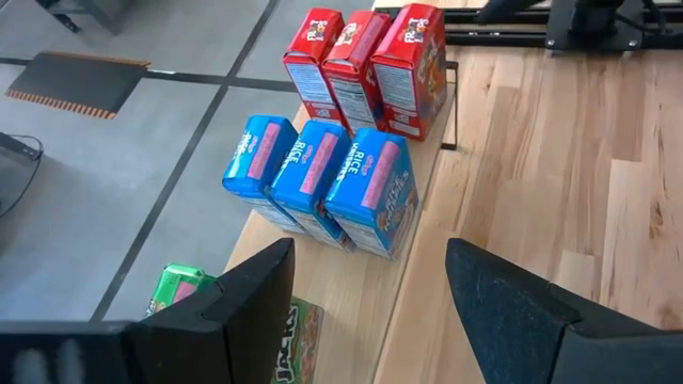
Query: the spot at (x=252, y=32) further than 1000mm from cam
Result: Yep
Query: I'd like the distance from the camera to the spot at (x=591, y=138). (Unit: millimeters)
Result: About 492mm from the camera.
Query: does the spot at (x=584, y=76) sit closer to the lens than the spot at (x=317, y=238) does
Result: Nope
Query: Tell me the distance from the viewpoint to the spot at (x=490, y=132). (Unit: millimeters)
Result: I'd estimate 542mm.
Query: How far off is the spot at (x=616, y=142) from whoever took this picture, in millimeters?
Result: Roughly 479mm.
